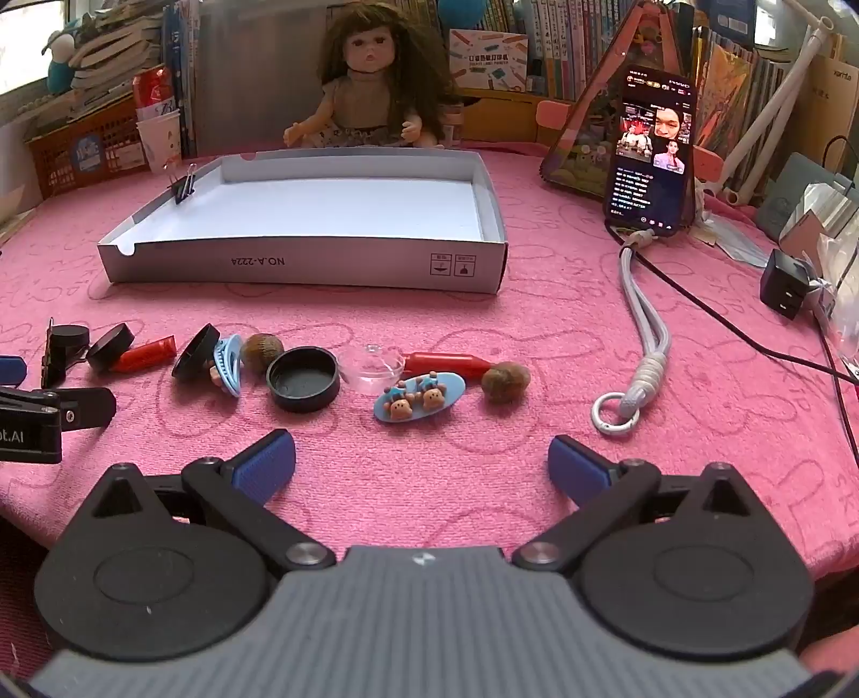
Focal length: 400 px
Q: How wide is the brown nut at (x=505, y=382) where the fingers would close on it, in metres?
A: Around 0.02 metres, I'd say.
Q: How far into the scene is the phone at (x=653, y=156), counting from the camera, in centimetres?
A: The depth is 31 centimetres.
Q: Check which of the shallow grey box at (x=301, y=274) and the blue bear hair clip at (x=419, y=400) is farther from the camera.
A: The shallow grey box, by depth.
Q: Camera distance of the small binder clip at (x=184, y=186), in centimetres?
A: Roughly 33 centimetres from the viewpoint.
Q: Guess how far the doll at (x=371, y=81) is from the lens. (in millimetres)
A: Estimated at 436 millimetres.
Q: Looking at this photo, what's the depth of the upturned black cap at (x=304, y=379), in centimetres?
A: Approximately 18 centimetres.
